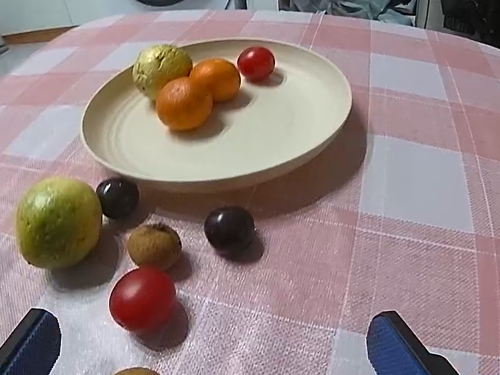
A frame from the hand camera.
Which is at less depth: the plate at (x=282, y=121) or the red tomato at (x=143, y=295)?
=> Pretty sure it's the red tomato.
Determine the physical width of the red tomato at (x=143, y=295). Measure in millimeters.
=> roughly 28 millimeters
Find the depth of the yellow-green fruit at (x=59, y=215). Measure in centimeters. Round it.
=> 17 centimeters.
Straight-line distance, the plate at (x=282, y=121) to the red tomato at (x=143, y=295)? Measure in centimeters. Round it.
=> ~16 centimeters
